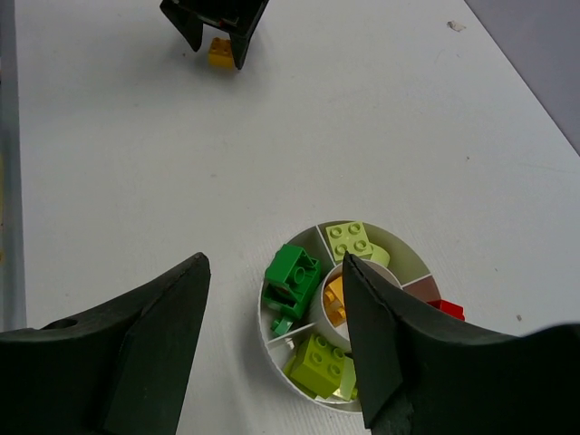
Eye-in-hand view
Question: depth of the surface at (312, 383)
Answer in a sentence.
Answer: In this image, the depth of the surface at (312, 383) is roughly 25 cm.

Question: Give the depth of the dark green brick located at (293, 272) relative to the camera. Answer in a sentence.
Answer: From the viewpoint of this photo, the dark green brick located at (293, 272) is 27 cm away.

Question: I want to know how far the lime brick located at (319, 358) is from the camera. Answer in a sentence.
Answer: The distance between the lens and the lime brick located at (319, 358) is 26 cm.

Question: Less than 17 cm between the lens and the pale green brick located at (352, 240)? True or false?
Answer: False.

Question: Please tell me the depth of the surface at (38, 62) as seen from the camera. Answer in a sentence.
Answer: The z-distance from the camera to the surface at (38, 62) is 45 cm.

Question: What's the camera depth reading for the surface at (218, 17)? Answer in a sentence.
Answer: From the viewpoint of this photo, the surface at (218, 17) is 39 cm away.

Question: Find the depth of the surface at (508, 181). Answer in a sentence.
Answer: The camera sees the surface at (508, 181) at a depth of 46 cm.

